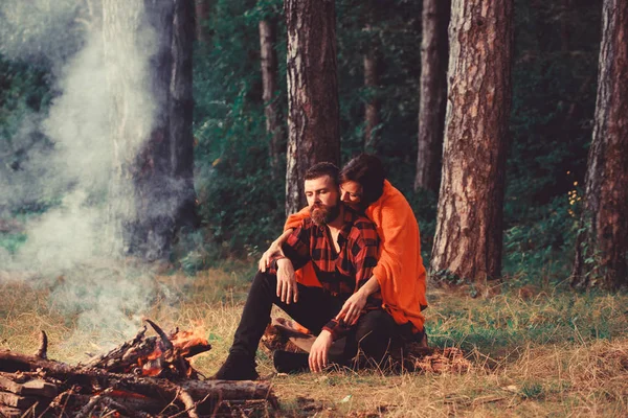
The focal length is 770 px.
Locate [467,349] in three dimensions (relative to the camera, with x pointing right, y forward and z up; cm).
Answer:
(113, 566, -104)

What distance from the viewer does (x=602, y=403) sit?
4273 millimetres

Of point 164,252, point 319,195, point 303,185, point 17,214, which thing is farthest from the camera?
point 17,214

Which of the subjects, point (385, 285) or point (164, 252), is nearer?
point (385, 285)

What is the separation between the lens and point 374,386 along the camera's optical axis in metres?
4.80

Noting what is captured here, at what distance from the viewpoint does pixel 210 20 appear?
19312 mm

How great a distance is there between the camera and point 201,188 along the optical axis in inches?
540

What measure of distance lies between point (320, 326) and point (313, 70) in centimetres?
342

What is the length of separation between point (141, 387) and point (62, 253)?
6.59 metres

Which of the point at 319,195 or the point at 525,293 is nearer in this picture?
the point at 319,195

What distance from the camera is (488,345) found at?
579 cm

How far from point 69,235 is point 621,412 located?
890cm

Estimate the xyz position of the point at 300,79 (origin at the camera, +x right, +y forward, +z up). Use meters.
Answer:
(-0.14, 7.92, 1.34)

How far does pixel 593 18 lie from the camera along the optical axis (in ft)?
51.3

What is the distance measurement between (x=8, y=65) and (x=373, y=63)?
9047 millimetres

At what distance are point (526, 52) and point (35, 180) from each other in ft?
37.2

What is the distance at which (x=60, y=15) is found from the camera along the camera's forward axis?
64.3 ft

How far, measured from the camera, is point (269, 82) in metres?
16.7

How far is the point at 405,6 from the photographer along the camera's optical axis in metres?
16.6

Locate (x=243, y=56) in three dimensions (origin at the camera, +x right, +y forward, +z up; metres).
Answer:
(-1.74, 18.83, 3.75)

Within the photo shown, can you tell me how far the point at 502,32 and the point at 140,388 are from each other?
17.2 ft

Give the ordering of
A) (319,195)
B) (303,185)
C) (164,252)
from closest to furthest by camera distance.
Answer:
1. (319,195)
2. (303,185)
3. (164,252)

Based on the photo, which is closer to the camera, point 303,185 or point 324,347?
point 324,347
